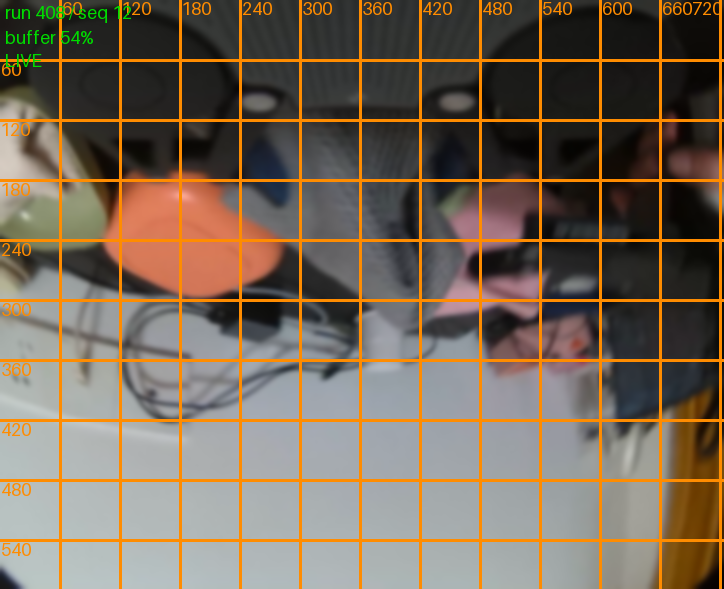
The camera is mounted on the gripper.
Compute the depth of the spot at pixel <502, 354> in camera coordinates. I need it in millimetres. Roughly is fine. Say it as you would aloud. Five hundred seventy-eight millimetres
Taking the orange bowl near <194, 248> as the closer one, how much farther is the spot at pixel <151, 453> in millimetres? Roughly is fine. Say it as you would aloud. Sixty-two millimetres
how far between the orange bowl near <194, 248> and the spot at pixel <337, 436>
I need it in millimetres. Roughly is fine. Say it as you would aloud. Three hundred fourteen millimetres
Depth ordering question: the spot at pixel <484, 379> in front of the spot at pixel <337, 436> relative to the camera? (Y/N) N
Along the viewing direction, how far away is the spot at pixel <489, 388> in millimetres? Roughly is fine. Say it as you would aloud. Six hundred twelve millimetres
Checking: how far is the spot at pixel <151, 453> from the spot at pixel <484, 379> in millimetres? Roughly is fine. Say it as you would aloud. Five hundred seventy-nine millimetres
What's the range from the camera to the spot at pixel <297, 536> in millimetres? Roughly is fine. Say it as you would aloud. Three hundred seventeen millimetres
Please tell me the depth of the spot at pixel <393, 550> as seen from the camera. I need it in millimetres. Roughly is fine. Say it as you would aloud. Three hundred sixty-five millimetres
